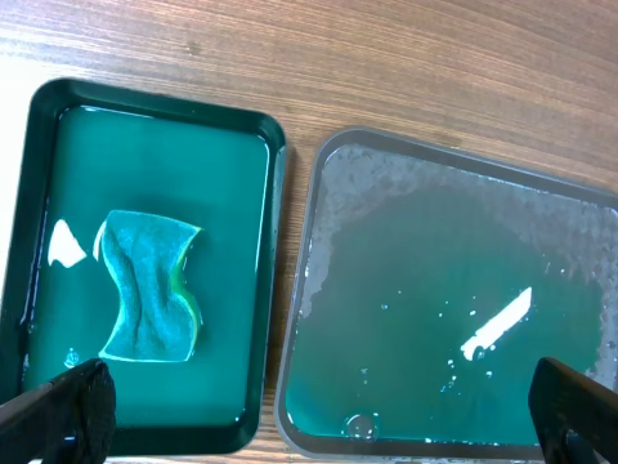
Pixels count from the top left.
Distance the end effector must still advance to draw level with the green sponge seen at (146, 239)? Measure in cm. 21.1
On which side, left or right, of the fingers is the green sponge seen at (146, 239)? left
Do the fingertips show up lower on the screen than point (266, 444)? no
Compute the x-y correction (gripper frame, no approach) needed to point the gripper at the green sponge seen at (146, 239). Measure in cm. left 13.3, down 7.1
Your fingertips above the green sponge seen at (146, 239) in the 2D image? no
